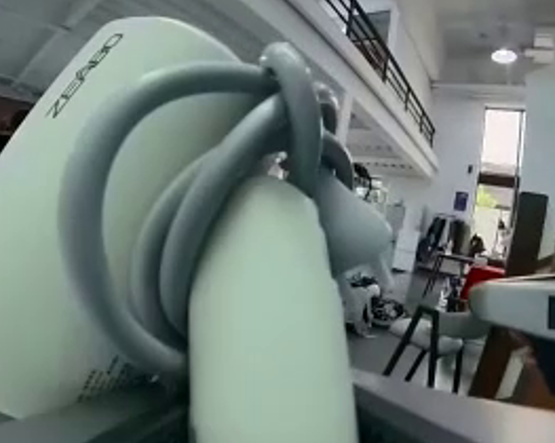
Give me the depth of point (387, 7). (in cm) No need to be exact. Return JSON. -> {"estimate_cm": 465}
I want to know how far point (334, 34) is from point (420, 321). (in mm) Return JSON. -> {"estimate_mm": 2543}
